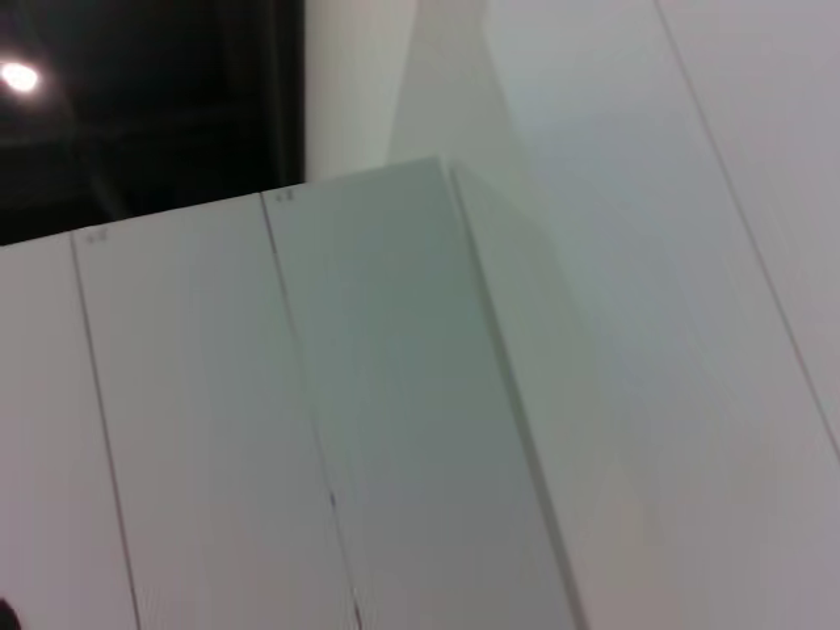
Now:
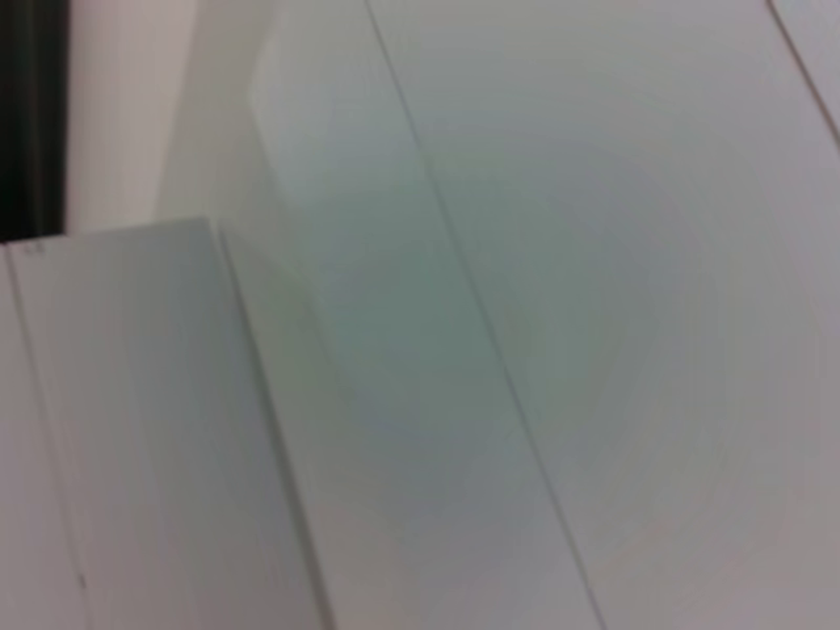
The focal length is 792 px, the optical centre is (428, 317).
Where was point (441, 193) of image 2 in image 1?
[704, 111]
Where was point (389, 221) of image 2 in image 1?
[638, 147]
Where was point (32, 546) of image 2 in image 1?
[290, 467]
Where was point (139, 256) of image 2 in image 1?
[376, 198]
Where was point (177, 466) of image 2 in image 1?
[415, 399]
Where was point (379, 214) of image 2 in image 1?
[627, 140]
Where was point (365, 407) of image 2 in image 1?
[606, 347]
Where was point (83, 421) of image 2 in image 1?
[331, 355]
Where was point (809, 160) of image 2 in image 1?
out of view
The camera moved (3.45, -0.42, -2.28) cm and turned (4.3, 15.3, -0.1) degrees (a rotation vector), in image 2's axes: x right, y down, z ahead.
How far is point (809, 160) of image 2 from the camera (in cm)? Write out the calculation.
Same point in image 1: out of view, so can't triangulate
Depth ≈ 44.4 cm
